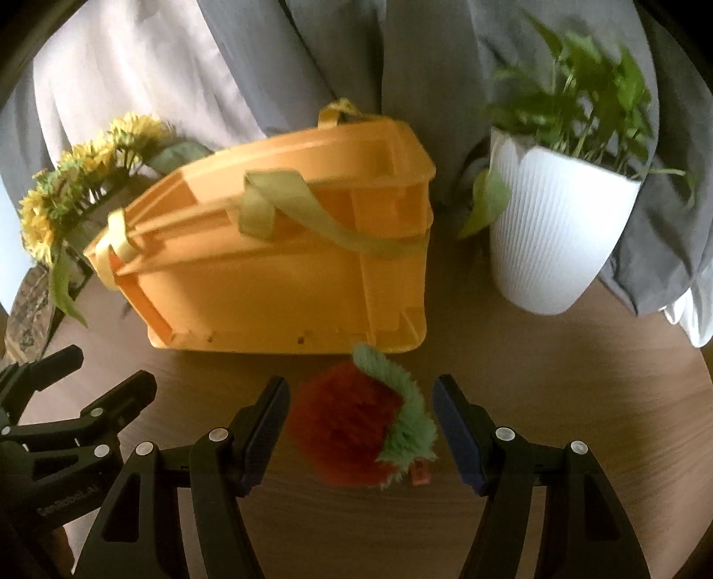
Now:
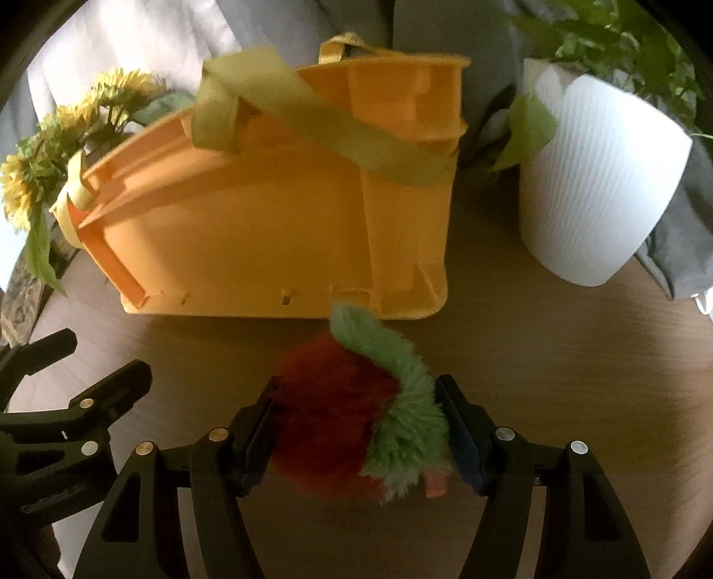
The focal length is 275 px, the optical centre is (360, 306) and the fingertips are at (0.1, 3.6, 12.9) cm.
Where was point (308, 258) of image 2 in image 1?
[319, 309]
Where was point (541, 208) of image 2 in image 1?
[504, 255]
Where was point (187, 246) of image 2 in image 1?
[217, 296]
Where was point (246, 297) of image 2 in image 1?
[266, 337]
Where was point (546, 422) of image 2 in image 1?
[522, 428]
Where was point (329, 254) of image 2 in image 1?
[336, 306]
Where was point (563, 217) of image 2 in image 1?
[523, 262]
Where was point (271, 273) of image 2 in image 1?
[288, 319]
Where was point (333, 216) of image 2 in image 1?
[338, 281]
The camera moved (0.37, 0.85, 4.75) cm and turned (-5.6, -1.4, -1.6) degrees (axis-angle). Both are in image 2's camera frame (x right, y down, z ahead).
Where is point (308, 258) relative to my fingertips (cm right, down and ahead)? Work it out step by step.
Match in image 1: (319, 309)
Lens distortion: too large to triangulate
Estimated depth ≈ 14.7 cm
Right of the camera = (x - centre x) × depth / focal length = (308 - 360) × 14.7 / 275 = -2.8 cm
Down from the camera = (y - centre y) × depth / focal length = (258 - 306) × 14.7 / 275 = -2.6 cm
From the fingertips = (right, down, depth) - fingertips = (-2.8, -2.6, 14.7) - (0.1, 3.6, 12.9) = (-2.9, -6.2, 1.8) cm
Between the fingers? no
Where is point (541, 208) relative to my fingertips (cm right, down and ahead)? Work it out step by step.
Match in image 1: (504, 255)
Lens distortion: too large to triangulate
Estimated depth ≈ 15.7 cm
Right of the camera ≈ 13.0 cm
Down from the camera ≈ -7.0 cm
From the fingertips = (right, down, depth) - fingertips = (13.0, -7.0, 15.7) - (0.1, 3.6, 12.9) = (12.9, -10.6, 2.8) cm
Between the fingers? no
